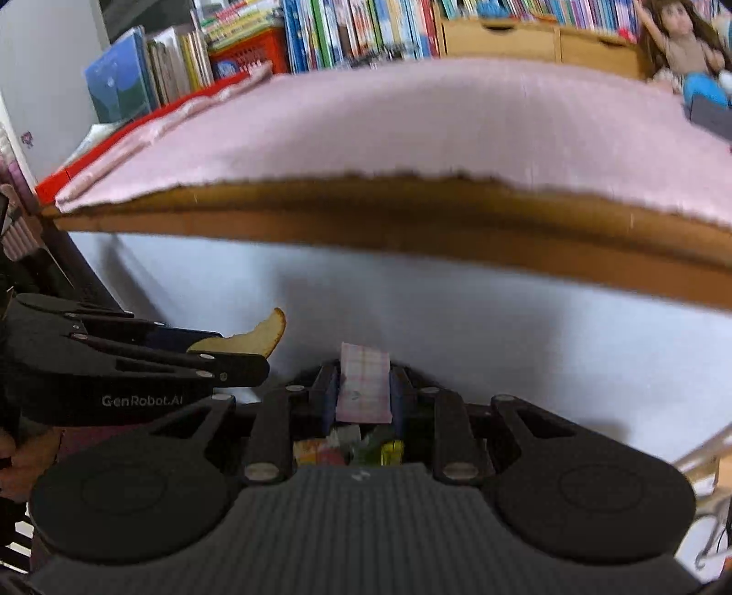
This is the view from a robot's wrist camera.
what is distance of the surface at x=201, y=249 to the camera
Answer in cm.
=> Along the camera's viewing axis, the surface at x=201, y=249 is 36.9cm out.
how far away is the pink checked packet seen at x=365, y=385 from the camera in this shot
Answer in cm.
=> Seen from the camera, the pink checked packet seen at x=365, y=385 lies at a depth of 13.0cm.
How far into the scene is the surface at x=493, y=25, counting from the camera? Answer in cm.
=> In this image, the depth of the surface at x=493, y=25 is roughly 49.5cm.
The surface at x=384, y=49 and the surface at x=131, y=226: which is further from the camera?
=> In this photo, of the surface at x=384, y=49 and the surface at x=131, y=226, the more distant one is the surface at x=384, y=49.
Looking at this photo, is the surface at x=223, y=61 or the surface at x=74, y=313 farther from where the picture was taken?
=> Out of the surface at x=223, y=61 and the surface at x=74, y=313, the one further from the camera is the surface at x=223, y=61.
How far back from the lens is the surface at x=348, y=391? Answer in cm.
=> Relative to the camera, the surface at x=348, y=391 sits at a depth of 12.8cm.
